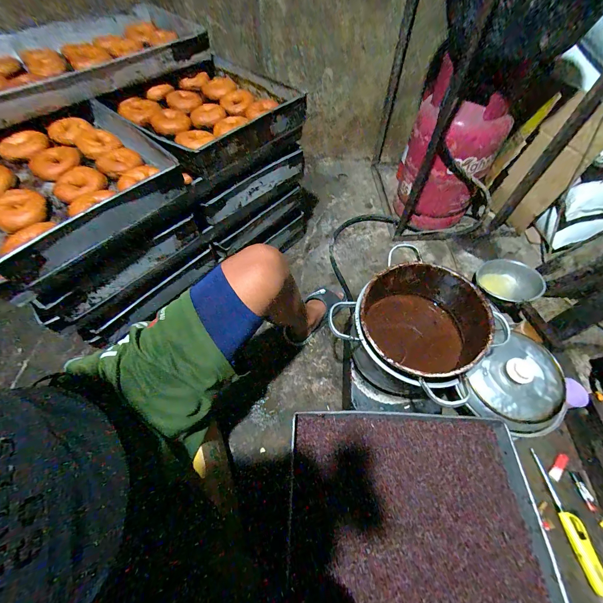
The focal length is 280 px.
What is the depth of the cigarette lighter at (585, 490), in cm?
68.7
